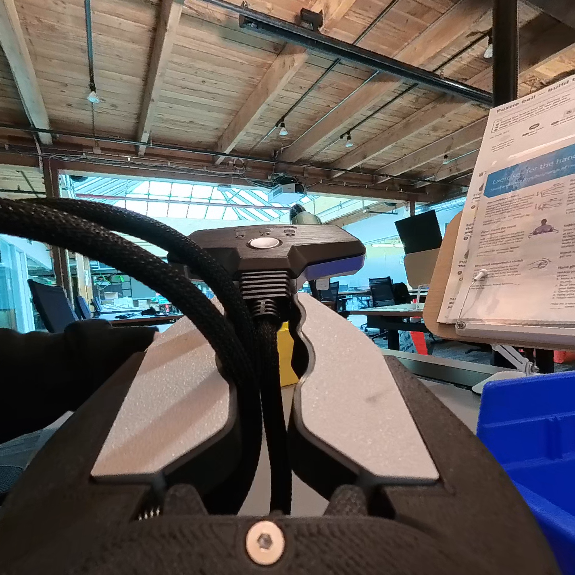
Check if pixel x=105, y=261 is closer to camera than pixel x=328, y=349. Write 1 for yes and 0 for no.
1
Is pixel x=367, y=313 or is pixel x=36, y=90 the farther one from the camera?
pixel x=36, y=90
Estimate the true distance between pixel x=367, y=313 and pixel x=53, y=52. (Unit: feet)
12.9
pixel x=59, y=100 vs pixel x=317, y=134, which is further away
pixel x=317, y=134
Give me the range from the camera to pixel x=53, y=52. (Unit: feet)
10.8
